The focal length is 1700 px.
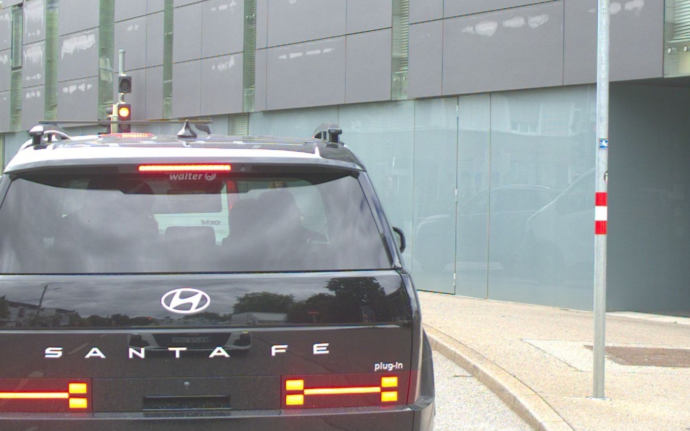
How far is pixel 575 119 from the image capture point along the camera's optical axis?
21524mm

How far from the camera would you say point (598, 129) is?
20995 millimetres

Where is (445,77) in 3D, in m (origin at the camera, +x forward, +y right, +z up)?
(23.99, 1.41, 1.94)

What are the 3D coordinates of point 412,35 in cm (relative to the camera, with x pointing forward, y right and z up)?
(2513, 100, 264)

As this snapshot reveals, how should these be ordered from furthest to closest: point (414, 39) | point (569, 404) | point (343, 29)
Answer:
point (343, 29) > point (414, 39) > point (569, 404)

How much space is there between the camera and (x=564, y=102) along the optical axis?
70.7 ft

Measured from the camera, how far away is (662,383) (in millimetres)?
12454

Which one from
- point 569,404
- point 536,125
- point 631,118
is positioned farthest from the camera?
point 536,125

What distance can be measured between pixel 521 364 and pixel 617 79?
25.3 feet

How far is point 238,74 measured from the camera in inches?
1216

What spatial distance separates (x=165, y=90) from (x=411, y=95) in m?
10.4

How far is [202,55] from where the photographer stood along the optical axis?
32.5 m

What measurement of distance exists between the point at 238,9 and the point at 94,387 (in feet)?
83.6

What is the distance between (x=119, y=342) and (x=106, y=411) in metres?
0.24

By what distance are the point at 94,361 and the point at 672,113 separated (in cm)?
1611

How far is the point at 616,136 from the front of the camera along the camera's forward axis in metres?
20.6

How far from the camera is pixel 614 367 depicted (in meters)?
13.4

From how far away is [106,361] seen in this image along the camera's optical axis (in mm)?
5772

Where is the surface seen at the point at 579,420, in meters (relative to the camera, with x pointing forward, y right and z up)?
(10.45, 1.44, -1.25)

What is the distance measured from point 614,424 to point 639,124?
10.9m

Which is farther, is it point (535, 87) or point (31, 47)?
point (31, 47)

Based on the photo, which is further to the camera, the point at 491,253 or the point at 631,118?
the point at 491,253

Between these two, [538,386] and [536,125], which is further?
[536,125]
